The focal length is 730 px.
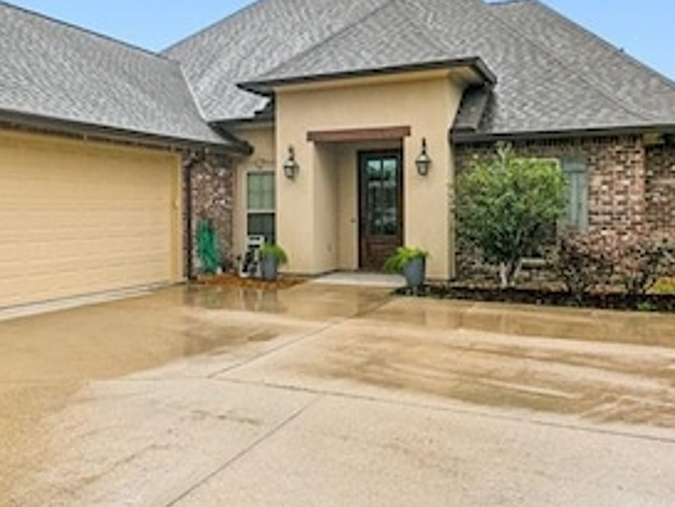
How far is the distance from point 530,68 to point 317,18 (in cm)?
553

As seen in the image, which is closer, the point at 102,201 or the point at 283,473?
the point at 283,473

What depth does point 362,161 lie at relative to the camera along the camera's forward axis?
627 inches

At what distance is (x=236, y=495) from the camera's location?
4.08m

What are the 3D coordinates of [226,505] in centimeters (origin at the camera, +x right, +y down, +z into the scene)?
(-61, 135, 394)

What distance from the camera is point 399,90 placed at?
14.4 meters

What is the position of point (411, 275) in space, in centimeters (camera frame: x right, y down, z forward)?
(120, 37, 1341)

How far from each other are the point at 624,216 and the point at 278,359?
8777 mm

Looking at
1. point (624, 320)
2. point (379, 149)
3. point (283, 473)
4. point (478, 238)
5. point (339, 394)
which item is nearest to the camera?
point (283, 473)

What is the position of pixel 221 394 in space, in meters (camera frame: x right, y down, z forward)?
(-1.00, 1.19, 6.15)

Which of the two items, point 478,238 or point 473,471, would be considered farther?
point 478,238

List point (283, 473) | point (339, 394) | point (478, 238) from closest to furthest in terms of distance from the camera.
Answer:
point (283, 473) < point (339, 394) < point (478, 238)

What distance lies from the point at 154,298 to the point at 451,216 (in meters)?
5.75

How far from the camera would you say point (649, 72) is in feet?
58.4

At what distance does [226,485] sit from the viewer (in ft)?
13.8

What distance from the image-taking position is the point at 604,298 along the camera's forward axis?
505 inches

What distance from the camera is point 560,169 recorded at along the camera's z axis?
1381 centimetres

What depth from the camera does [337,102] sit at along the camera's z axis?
14553mm

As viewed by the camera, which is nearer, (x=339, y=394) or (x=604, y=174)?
(x=339, y=394)

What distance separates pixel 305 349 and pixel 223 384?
181 centimetres

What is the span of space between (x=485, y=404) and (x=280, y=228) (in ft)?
30.7

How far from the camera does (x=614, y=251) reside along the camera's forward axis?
12406mm

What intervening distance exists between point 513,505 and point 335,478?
0.95m
